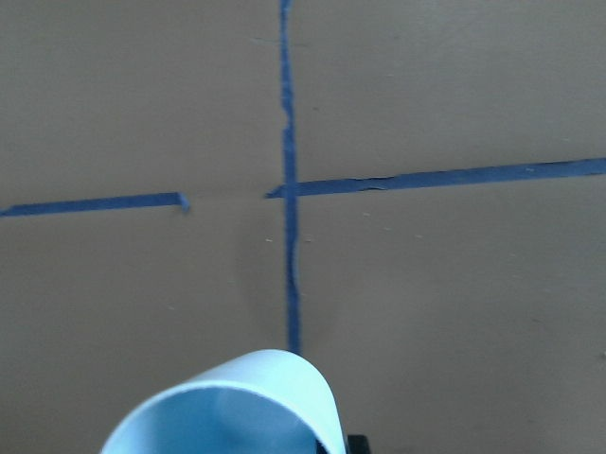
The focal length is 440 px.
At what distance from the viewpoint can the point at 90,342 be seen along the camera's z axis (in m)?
0.346

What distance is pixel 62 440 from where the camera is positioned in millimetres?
345

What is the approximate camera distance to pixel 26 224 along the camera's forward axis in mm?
375

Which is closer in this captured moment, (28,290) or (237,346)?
(237,346)

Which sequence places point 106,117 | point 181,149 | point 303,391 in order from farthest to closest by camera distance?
point 106,117 > point 181,149 > point 303,391

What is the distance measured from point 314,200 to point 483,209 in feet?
0.362

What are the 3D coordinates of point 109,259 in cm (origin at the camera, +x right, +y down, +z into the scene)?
(-15.5, 2.7, 34.9)

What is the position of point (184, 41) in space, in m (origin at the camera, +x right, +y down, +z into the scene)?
(-0.096, -0.147, 0.349)

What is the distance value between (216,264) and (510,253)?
0.655ft

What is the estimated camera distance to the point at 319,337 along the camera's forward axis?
29.7 centimetres

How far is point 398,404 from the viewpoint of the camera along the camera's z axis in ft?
0.916

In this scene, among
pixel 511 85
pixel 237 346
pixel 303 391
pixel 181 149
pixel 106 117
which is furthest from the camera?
pixel 106 117

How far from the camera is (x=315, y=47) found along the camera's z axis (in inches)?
12.50

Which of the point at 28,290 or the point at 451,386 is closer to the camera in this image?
the point at 451,386

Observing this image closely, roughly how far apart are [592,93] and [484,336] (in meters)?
0.163

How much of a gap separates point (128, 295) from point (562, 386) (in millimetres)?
303

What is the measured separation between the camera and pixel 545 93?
0.896ft

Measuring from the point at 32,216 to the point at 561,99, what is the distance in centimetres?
41.0

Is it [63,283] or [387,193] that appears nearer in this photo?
[387,193]

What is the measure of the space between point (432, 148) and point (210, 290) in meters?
0.185

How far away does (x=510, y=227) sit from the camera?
0.891 feet

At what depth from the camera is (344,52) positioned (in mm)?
311

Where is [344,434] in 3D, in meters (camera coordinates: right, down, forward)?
(0.026, 0.137, 0.287)
